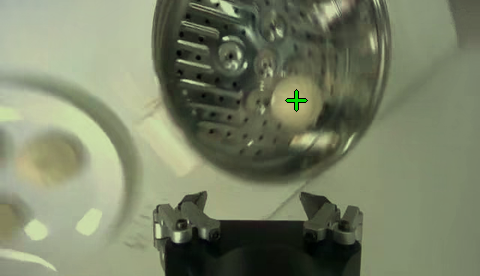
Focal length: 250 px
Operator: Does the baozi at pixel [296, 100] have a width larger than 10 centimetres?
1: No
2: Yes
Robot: 1
